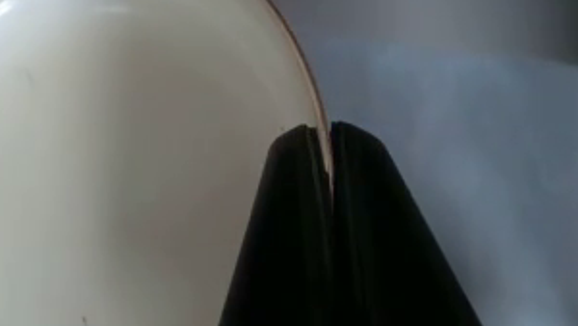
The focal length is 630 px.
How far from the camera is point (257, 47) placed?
139 millimetres

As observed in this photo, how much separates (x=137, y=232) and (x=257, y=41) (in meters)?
0.06

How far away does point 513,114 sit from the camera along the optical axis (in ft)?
2.41

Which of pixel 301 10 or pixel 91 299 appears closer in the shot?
pixel 91 299

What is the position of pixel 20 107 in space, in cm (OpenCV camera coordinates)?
(-7.0, -1.5, 16.3)

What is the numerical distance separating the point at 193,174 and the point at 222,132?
1.3 centimetres

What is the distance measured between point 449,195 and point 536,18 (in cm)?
24.5

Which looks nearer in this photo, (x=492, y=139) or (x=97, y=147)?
(x=97, y=147)

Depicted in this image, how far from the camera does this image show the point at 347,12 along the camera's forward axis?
2.015 feet

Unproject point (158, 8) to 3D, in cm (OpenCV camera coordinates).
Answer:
(-3.2, -3.7, 15.2)

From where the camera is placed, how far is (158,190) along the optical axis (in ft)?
0.51

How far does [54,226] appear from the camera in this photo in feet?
0.52

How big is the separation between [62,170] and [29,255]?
0.02 metres

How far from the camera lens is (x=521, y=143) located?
73.5cm

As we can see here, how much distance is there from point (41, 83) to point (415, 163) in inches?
25.06

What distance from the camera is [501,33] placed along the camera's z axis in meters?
0.59

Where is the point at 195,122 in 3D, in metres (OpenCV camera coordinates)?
(-0.023, -0.010, 0.151)

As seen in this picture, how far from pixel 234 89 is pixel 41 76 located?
54 mm

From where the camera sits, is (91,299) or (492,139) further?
(492,139)

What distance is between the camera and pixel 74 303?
15.4 cm

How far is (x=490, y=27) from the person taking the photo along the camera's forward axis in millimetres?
595
